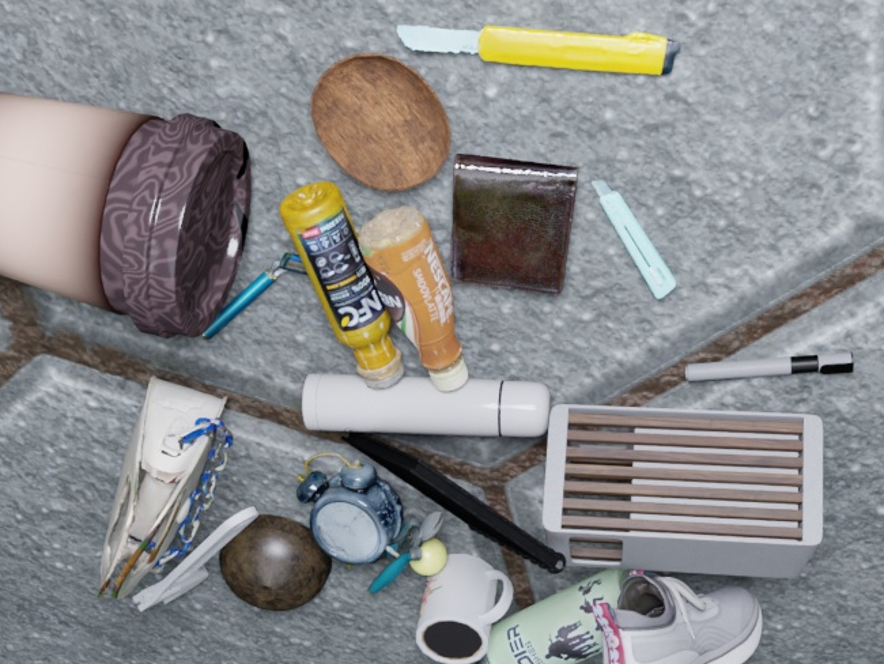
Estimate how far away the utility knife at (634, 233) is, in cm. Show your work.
Edges: (599, 180), (668, 294)
Physical size across the view ≈ 10.9 cm
Size in pixels = sqrt((668 - 599)^2 + (294 - 180)^2) = 133 px
Focal length ≈ 1250 px
Depth = focal length * physical size / size in pixels = 1250 * 10.9 / 133 = 102.4 cm
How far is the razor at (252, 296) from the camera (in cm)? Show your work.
Edges: (201, 334), (299, 257)
Physical size across the view ≈ 11.0 cm
Size in pixels = sqrt((299 - 201)^2 + (334 - 257)^2) = 125 px
Depth = focal length * physical size / size in pixels = 1250 * 11.0 / 125 = 110.0 cm
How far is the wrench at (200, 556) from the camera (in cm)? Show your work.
Edges: (139, 611), (258, 513)
Physical size across the view ≈ 15.6 cm
Size in pixels = sqrt((258 - 139)^2 + (611 - 513)^2) = 154 px
Depth = focal length * physical size / size in pixels = 1250 * 15.6 / 154 = 126.6 cm
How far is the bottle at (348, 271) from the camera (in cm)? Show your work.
Edges: (303, 185), (384, 388)
Physical size across the view ≈ 18.6 cm
Size in pixels = sqrt((384 - 303)^2 + (388 - 185)^2) = 219 px
Depth = focal length * physical size / size in pixels = 1250 * 18.6 / 219 = 106.2 cm
